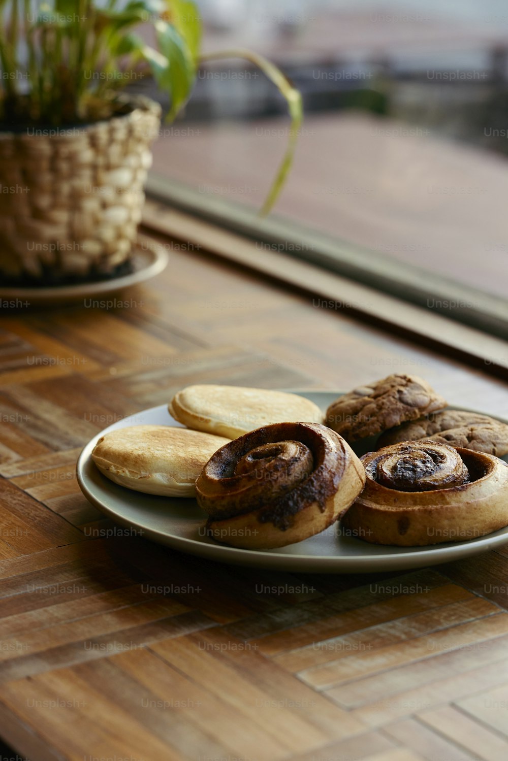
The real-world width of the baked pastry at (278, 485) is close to 10 cm.
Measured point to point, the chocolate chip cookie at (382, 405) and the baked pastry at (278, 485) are 13 cm apart.
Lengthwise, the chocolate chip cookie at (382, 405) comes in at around 7 cm.
